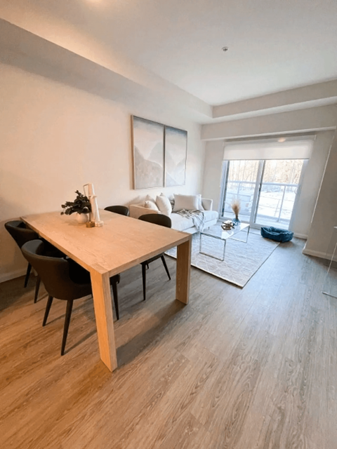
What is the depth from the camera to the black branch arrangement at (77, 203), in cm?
189.1
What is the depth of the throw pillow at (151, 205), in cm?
327.5
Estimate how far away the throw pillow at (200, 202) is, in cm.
420.7
